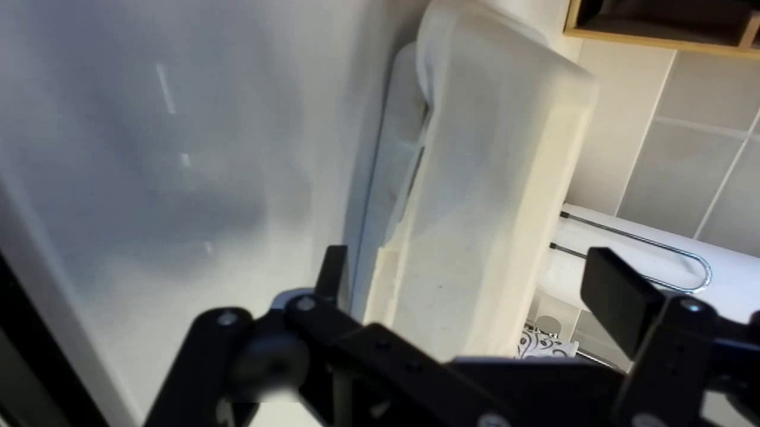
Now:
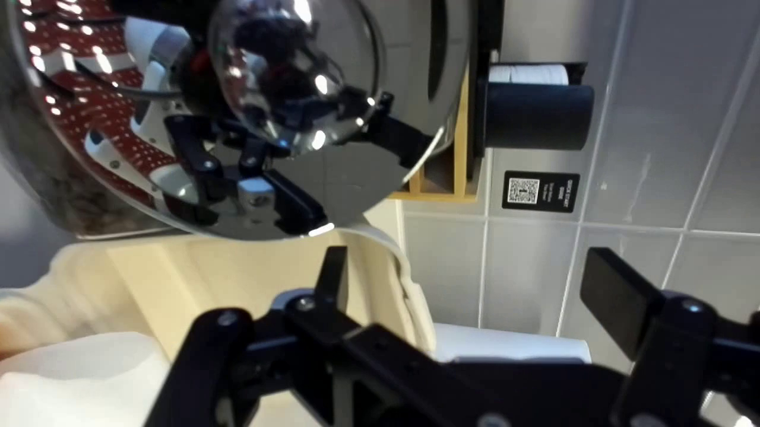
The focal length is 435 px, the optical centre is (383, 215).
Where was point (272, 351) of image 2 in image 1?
on the gripper
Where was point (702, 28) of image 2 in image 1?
out of view
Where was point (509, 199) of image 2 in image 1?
out of view
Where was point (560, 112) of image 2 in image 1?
out of view
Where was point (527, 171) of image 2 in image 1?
out of view
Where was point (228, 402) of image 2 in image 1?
on the gripper
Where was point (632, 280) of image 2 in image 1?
on the gripper
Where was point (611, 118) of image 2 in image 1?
out of view
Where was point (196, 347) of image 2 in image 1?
on the gripper
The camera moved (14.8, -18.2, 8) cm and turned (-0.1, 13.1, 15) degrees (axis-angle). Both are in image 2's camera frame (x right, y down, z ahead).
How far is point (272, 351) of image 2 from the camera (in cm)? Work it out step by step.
Match in image 1: it moves with the camera, so can't triangulate
Estimated depth ~ 11.1 cm
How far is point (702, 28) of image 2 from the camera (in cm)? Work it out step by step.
Match in image 1: out of view, so can't triangulate
Estimated depth ~ 36.9 cm
